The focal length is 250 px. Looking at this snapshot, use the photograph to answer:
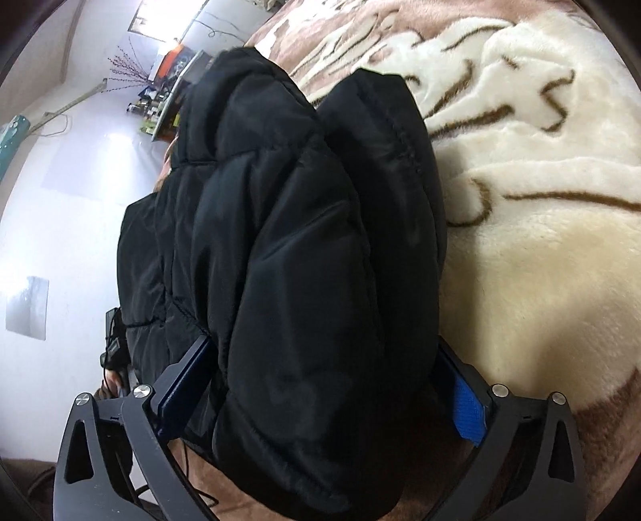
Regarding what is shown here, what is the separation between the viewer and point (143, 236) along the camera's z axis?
0.165 meters

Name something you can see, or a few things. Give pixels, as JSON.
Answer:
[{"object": "cluttered shelf", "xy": [168, 80]}, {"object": "blanket", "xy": [540, 200]}, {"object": "white wall", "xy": [61, 200]}]

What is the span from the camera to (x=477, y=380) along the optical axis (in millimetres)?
70

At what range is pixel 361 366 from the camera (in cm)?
6.0

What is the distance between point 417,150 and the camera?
0.262 feet

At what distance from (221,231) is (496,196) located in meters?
0.114

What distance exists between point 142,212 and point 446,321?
0.234 metres

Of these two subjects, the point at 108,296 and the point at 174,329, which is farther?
the point at 108,296

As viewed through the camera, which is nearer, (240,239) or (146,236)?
(240,239)

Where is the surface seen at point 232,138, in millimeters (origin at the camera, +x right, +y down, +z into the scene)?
(-31, -46, 75)

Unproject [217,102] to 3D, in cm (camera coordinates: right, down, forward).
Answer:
(-4.1, -6.7, 7.7)

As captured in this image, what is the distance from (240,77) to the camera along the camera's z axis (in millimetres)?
73

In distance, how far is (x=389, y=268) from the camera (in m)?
0.075

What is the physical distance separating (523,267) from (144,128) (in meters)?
2.404

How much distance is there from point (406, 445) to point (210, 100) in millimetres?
172

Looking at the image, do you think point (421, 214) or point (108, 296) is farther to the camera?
point (108, 296)

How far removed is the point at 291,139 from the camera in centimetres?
6.3

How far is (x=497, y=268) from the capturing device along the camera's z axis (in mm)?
86
